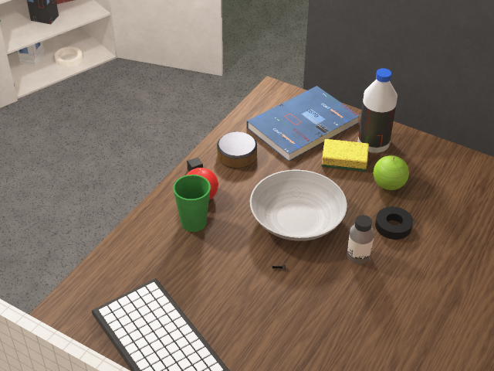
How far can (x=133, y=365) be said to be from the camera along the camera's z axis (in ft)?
4.405

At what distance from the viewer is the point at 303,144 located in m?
1.740

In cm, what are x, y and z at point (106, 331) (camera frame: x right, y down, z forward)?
(-23.9, 25.0, 139.4)

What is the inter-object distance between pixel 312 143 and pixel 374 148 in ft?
0.439

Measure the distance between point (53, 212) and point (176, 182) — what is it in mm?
1206

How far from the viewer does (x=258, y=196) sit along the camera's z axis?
63.48 inches

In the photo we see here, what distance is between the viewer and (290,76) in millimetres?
3194

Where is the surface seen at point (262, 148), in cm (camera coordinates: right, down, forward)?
(3.3, -7.9, 176.3)

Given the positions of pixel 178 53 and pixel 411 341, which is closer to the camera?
pixel 411 341

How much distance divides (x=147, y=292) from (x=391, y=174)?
1.771 feet

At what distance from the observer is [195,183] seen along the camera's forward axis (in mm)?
1568

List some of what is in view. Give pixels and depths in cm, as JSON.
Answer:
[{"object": "bowl", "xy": [298, 205], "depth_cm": 163.2}]

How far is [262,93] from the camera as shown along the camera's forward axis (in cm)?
190.7

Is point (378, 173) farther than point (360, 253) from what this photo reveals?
Yes

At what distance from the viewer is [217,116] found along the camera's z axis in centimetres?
300.9

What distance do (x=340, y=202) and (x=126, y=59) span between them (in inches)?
73.85

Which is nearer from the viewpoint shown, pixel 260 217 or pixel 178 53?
pixel 260 217

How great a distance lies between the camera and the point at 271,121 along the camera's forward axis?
70.74 inches
